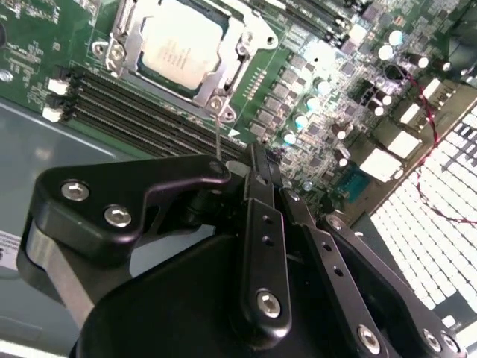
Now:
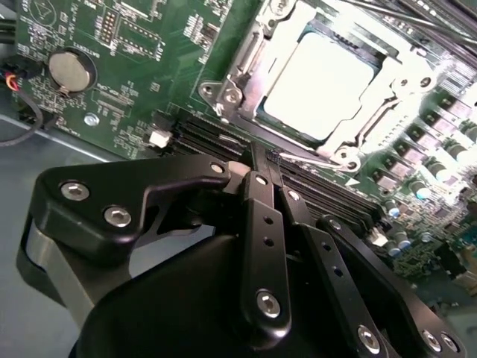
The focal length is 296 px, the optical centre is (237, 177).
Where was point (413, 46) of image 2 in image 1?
[253, 10]
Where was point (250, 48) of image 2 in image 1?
[124, 10]
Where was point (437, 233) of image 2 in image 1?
[317, 182]
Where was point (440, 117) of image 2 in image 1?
[286, 69]
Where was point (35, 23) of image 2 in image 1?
out of view
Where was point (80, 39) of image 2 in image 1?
out of view
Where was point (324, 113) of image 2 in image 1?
[192, 66]
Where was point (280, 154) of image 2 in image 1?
[167, 107]
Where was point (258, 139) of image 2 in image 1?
[148, 93]
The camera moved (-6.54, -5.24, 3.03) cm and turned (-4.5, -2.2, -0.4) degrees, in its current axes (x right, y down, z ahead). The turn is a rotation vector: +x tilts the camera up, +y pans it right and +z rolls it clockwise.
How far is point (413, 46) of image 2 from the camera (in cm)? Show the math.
Same point in image 1: (253, 10)
Lens distortion: small
Without the rotation = (253, 10) rotated by (4.5, 2.2, 0.4) degrees = (267, -23)
Parallax in x = 267 - 413 = -146 px
Pixels from centre = 267 - 237 = 30 px
Depth = (focal length · move right - pixels from centre · move ahead) / parallax = (296 · (-6.54) - 30 · 3.03) / (-146) = (-1935.84 - 90.9) / (-146) = -2026.74 / (-146) = 13.9 cm
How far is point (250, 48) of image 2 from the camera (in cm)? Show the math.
Same point in image 1: (124, 10)
Lens distortion: small
Without the rotation = (124, 10) rotated by (4.5, 2.2, 0.4) degrees = (133, -20)
Parallax in x = 133 - 250 = -117 px
Pixels from centre = 133 - 237 = -104 px
Depth = (focal length · move right - pixels from centre · move ahead) / parallax = (296 · (-6.54) - (-104) · 3.03) / (-117) = (-1935.84 - (-315.12)) / (-117) = -1620.72 / (-117) = 13.9 cm
